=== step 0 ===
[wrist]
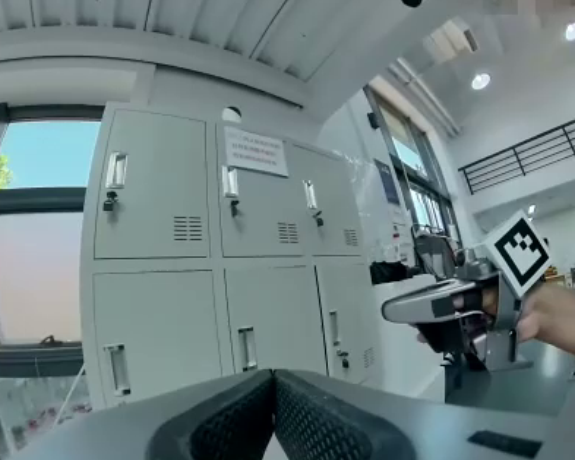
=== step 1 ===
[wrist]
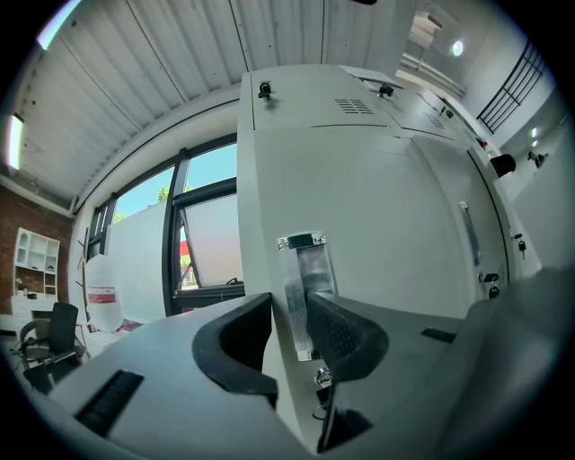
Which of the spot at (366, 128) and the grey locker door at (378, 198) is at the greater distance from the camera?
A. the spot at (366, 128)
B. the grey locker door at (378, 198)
A.
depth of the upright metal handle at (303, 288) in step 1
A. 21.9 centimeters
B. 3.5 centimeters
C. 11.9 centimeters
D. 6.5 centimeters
C.
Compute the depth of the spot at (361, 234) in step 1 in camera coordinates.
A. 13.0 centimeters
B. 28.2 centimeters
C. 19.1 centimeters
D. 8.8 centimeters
A.
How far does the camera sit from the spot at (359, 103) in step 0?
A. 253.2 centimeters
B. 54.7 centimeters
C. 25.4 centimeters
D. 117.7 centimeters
A.
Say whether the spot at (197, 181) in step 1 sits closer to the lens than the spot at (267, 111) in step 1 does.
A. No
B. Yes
A.
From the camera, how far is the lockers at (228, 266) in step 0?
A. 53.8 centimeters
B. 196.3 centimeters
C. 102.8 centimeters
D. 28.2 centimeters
A.
